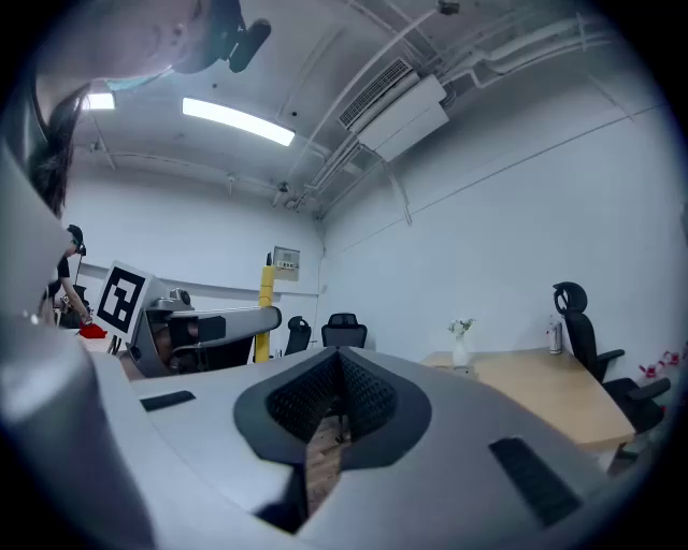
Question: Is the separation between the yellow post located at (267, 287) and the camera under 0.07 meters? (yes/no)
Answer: No

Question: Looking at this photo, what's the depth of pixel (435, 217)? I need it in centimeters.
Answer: Pixel (435, 217) sits about 141.7 centimeters away.

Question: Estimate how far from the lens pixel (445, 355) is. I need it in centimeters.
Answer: Close to 108.4 centimeters.

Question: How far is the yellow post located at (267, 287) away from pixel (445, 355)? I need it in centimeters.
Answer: It's about 146.6 centimeters.

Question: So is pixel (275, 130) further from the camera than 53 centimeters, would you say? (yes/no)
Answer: Yes

